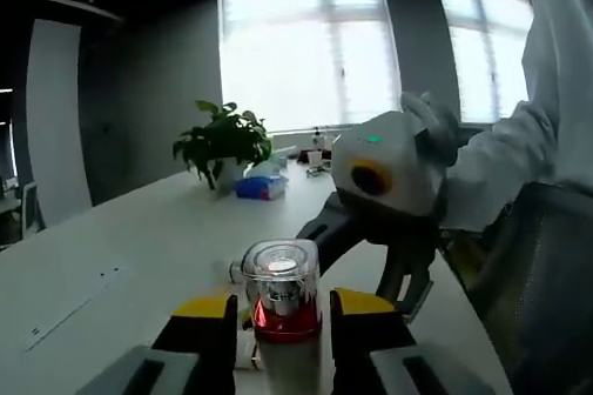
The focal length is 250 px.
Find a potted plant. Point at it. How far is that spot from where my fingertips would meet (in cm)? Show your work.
Where the fingertips would meet: pixel (279, 274), depth ≈ 12.4 cm
Potted plant: pixel (230, 142), depth ≈ 89.5 cm
Ahead = object depth − fingertip depth = 89.5 − 12.4 = 77.1 cm
Right of the fingertips ≈ -19.3 cm
Down from the fingertips ≈ -18.0 cm
Total distance = √(ahead² + right² + down²) = √(77.1² + (-19.3)² + (-18.0)²) = 81.5 cm
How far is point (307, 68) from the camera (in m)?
2.304
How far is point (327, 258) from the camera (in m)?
0.170
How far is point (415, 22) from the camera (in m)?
1.902
